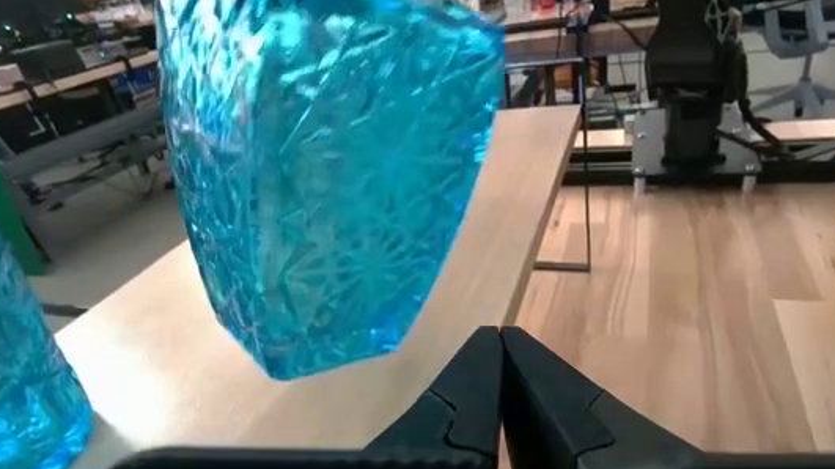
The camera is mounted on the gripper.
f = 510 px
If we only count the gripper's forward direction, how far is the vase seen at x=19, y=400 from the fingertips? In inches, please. 0.8 inches
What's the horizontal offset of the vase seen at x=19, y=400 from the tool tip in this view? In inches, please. 5.2 inches left
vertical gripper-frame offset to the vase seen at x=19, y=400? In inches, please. 1.1 inches down
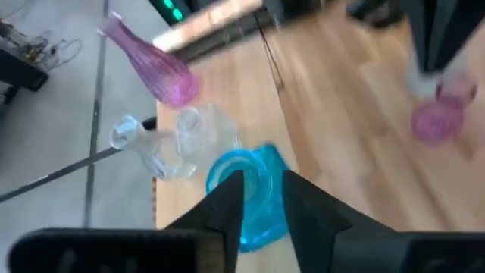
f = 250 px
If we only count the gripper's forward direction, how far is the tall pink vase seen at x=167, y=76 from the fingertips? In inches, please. 10.2 inches
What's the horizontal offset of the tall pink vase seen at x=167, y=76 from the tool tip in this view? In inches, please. 4.7 inches left
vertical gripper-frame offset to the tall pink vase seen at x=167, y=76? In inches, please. 0.7 inches up
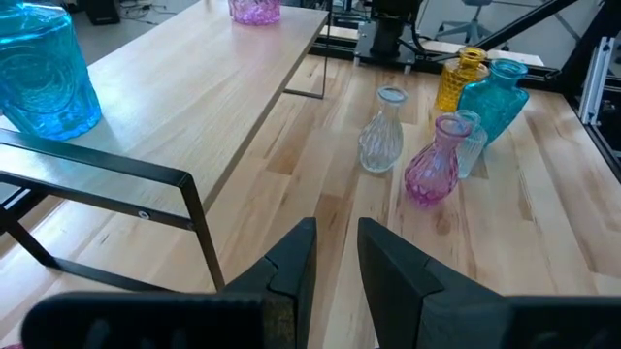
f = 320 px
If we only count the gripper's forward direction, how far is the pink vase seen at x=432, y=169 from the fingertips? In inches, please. 9.8 inches
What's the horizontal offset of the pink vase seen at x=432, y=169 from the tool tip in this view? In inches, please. 5.0 inches right
